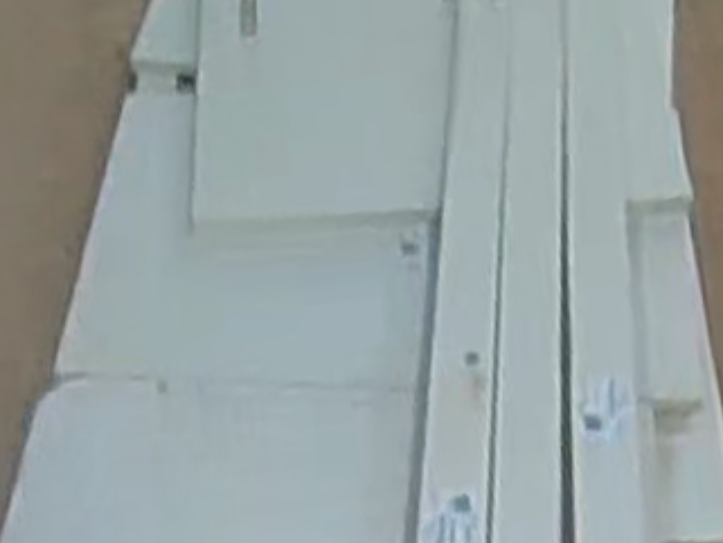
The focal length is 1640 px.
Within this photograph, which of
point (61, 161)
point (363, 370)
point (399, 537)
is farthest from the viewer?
point (61, 161)

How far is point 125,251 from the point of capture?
4.762 ft

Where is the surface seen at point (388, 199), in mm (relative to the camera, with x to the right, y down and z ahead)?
(25, -65, 1484)

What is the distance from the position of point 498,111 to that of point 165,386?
423mm

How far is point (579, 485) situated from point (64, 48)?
96.6 centimetres

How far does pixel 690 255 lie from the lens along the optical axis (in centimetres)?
145.1

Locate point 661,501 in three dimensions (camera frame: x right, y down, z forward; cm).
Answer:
(23.5, 18.0, 129.4)

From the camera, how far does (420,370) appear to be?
4.371 ft

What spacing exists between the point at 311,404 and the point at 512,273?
212 millimetres

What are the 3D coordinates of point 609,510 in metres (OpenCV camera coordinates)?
(0.186, 0.179, 1.239)

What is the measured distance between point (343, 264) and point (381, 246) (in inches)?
1.52

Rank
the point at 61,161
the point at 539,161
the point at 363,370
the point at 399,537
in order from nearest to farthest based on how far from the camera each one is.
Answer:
the point at 399,537 < the point at 363,370 < the point at 539,161 < the point at 61,161

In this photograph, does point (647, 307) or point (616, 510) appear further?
point (647, 307)

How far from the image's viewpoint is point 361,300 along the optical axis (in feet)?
4.594

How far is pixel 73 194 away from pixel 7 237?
0.083 metres

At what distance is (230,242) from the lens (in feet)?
4.792

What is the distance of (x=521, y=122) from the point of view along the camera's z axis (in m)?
1.523

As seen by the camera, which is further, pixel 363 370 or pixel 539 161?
pixel 539 161

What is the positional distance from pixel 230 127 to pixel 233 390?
31.7 cm

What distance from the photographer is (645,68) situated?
1.589 metres

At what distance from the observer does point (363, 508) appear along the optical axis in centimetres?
124.2

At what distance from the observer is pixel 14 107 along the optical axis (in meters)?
1.881

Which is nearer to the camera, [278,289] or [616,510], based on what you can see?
[616,510]
